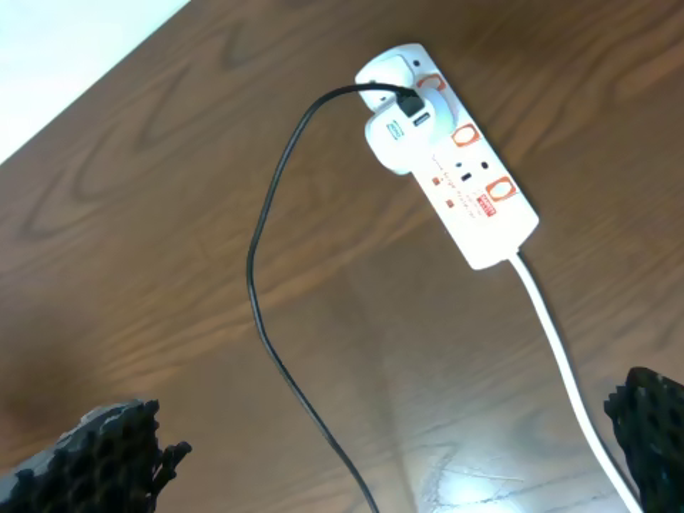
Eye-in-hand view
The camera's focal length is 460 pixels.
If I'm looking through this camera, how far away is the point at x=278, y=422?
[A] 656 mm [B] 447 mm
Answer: B
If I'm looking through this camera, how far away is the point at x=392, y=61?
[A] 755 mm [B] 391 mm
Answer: B
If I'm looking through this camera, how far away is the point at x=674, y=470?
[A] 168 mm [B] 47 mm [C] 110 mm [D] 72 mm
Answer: D
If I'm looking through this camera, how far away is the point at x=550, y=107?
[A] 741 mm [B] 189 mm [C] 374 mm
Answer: C
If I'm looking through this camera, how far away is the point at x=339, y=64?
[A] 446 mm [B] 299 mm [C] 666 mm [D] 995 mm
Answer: A
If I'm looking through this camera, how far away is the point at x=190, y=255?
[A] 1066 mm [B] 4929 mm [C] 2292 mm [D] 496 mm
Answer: D
